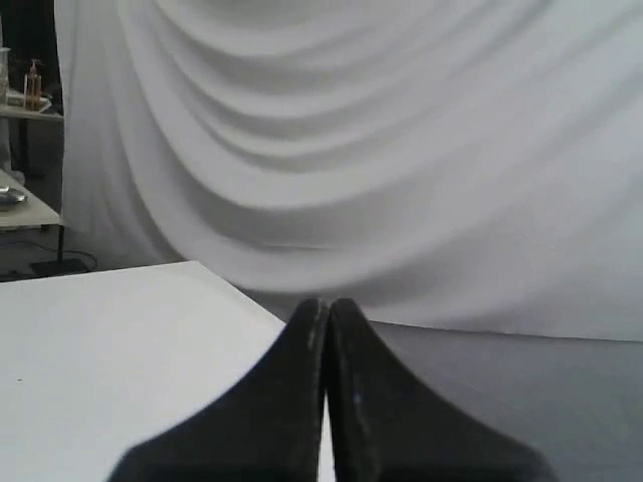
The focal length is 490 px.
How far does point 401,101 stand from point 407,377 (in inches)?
39.46

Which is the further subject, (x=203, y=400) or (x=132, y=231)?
(x=132, y=231)

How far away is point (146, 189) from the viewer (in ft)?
4.789

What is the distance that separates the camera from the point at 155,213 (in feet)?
4.751

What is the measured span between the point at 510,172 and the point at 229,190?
67.5 centimetres

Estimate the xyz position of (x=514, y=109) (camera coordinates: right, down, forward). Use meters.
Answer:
(0.372, -0.212, 0.955)

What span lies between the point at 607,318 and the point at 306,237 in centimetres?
63.9

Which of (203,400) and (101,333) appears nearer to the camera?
(203,400)

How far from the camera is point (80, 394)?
2.151 ft

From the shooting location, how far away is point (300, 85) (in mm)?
1121

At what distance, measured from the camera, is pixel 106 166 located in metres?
1.632

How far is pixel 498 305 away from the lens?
103.3 centimetres

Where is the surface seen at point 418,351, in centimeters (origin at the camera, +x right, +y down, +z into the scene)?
(24.0, 32.3, 122.0)

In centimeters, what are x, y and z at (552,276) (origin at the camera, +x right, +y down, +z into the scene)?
(45.1, 10.9, 97.3)

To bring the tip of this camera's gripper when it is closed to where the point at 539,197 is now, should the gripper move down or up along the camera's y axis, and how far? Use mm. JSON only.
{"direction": "up", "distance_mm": 78}

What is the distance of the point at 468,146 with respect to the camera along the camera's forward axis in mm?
1005

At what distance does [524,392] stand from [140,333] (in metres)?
0.779

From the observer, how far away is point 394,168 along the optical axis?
106.2 centimetres

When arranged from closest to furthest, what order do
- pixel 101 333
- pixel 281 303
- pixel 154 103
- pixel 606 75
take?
pixel 101 333 < pixel 606 75 < pixel 281 303 < pixel 154 103

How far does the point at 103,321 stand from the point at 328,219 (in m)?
0.522

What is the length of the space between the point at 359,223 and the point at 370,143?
0.602 ft

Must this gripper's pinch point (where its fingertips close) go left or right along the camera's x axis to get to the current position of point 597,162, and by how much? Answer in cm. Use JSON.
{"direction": "right", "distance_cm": 49.5}

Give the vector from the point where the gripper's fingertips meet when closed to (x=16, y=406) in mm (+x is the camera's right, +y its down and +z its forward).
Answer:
(-374, 194, 492)

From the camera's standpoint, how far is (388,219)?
1.102 metres

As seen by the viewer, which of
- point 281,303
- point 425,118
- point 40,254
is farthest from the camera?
point 40,254

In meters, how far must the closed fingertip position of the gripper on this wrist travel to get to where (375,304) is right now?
1.089

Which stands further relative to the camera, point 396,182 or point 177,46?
point 177,46
